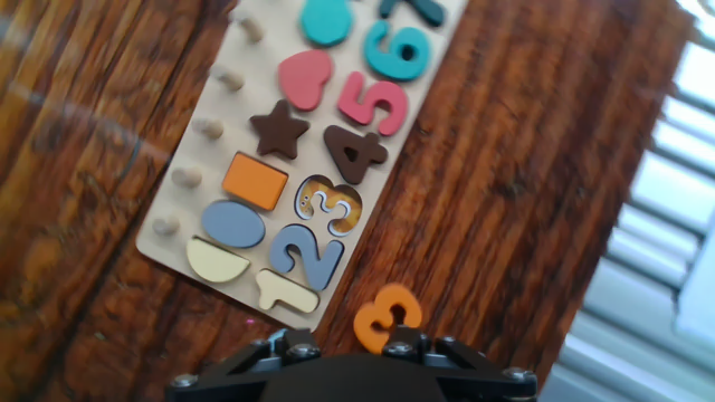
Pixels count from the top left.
Prompt: What's the distance to the spot at pixel (307, 168) from the camera position? Report lengths in inches.
Response: 13.9 in

Prompt: Can the camera see the puzzle board right now? Answer yes or no.
Response: Yes

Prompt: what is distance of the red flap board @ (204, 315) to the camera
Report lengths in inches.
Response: I don't see the red flap board anywhere in the frame.

